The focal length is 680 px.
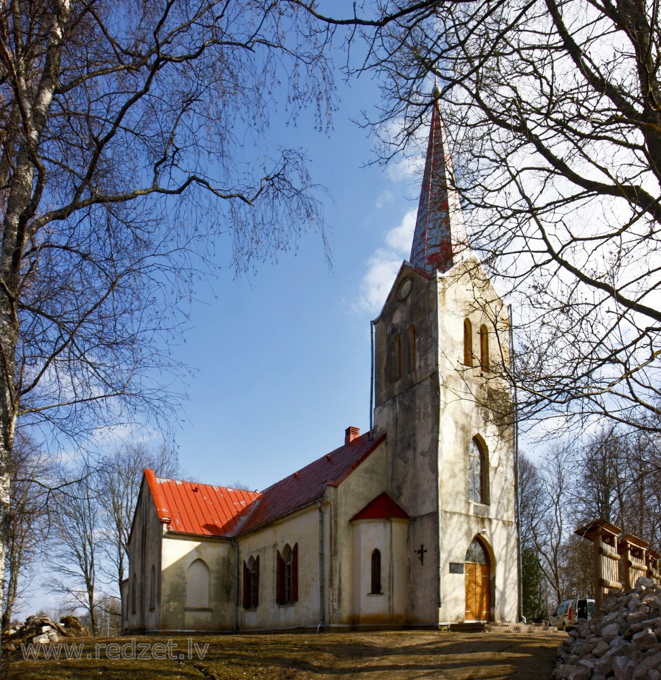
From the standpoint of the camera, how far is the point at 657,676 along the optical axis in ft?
29.0

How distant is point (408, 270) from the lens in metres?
25.2

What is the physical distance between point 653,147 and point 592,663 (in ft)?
25.3

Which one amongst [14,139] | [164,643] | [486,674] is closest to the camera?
[14,139]

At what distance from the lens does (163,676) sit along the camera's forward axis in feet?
38.9

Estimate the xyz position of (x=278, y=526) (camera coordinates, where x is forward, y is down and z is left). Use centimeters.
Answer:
(2681, 733, 203)

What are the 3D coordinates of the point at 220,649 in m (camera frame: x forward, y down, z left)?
(14.71, 6.66, 2.37)

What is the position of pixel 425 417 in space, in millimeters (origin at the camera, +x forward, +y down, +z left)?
(22531, 2546, -3140)

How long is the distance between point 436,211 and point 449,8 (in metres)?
4.55

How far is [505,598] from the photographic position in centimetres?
2188

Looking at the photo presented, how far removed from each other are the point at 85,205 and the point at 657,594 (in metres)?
10.9

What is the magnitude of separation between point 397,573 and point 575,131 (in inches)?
652

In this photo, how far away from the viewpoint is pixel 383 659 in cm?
1345

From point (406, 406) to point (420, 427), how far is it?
3.97ft

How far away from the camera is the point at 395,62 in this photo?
8.41 metres

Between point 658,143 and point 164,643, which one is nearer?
point 658,143

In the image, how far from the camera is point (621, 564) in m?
15.6

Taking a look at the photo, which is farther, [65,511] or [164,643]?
[164,643]

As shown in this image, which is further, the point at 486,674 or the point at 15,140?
the point at 486,674

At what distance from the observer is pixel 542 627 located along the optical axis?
2131 cm

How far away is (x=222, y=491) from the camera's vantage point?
34.8 meters

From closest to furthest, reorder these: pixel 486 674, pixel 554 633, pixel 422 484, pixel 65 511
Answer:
pixel 65 511
pixel 486 674
pixel 554 633
pixel 422 484

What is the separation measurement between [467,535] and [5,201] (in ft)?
59.3
